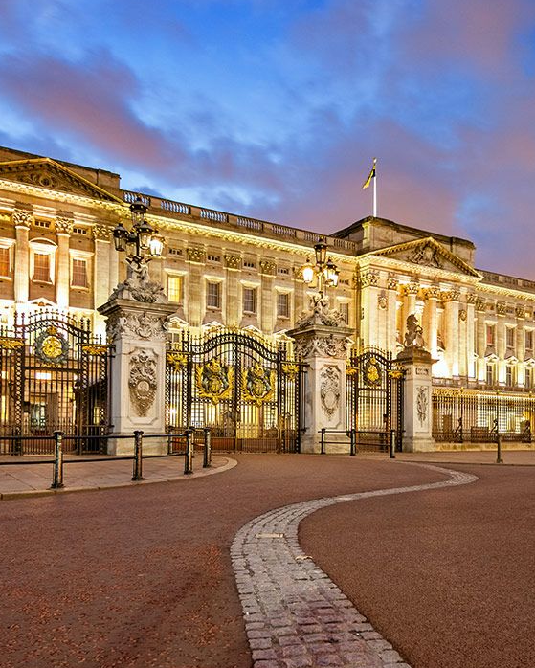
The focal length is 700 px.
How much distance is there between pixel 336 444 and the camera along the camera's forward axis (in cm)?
2289

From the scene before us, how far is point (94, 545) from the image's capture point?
7053 mm

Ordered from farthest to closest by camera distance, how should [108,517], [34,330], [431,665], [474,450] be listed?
[474,450] → [34,330] → [108,517] → [431,665]

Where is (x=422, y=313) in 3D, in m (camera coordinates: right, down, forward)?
(14.01, -1.89, 63.02)

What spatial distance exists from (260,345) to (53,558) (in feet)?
56.9

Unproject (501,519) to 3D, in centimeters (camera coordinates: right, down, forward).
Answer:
(297, 235, 903)

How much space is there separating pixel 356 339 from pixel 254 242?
12.2m

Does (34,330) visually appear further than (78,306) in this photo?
No

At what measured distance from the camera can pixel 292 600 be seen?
5.08 metres

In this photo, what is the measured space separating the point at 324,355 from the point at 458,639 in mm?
18862

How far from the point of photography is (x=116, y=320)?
18.7m

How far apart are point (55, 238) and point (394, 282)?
29.4 m

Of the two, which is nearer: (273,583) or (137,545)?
(273,583)

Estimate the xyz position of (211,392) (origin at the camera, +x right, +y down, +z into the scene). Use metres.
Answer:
(-1.76, 1.83, 22.25)

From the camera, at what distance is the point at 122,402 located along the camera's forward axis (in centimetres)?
1814

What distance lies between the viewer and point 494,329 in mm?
71494

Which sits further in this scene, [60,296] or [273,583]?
[60,296]

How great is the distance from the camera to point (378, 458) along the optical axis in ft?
69.2

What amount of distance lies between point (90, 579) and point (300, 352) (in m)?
18.2

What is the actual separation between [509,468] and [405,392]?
6.62m

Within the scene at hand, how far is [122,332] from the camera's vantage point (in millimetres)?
18396

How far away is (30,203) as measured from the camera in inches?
1714

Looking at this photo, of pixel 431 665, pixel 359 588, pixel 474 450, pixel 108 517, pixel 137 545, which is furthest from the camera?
pixel 474 450
